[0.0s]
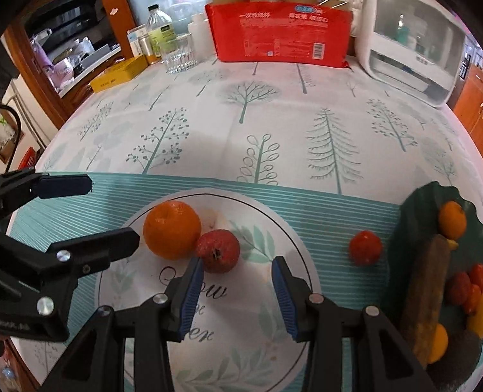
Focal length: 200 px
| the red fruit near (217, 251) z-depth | 12.5 cm. |
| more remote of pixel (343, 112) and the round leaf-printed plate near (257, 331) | Pixel (343, 112). |
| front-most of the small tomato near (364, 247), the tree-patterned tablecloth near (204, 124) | The small tomato. |
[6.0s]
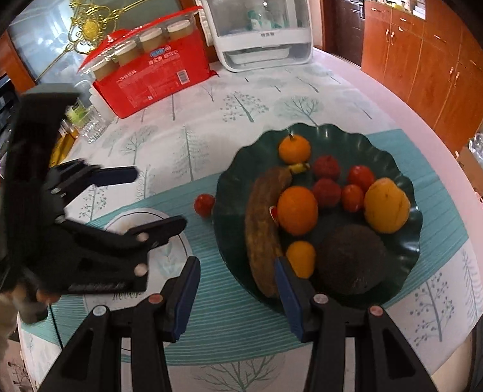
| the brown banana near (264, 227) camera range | 16.9 cm. |
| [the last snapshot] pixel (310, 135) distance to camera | 24.7 cm. |
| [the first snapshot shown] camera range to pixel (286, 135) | 21.2 cm. |
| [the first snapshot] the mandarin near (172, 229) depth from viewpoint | 12.7 cm. |
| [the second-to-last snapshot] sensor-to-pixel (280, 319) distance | 11.8 cm. |
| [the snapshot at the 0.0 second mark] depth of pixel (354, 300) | 11.8 cm. |
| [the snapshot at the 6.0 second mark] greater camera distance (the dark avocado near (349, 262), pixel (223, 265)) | Pixel (223, 265). |
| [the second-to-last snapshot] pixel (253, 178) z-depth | 18.5 cm. |
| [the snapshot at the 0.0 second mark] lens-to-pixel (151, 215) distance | 13.5 cm. |
